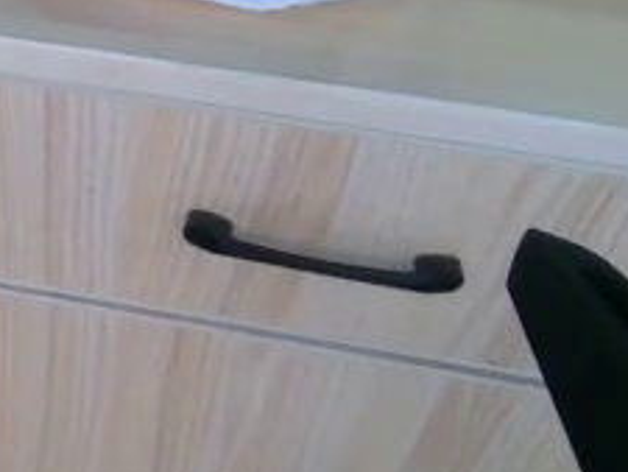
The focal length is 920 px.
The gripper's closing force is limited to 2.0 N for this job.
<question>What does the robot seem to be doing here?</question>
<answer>It seems to be reaching for the handle, perhaps to open or close the drawer.</answer>
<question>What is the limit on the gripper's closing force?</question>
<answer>2.0 N</answer>
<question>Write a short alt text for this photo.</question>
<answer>Black gripper finger near the handle of a light wooden drawer.</answer>
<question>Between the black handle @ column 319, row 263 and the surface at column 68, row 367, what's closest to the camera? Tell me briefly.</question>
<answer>The black handle @ column 319, row 263 is closer.</answer>
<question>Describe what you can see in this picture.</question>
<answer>A close view of a pale wood-grain drawer front with a black handle, part of another panel below it, and a dark gripper finger at the right edge.</answer>
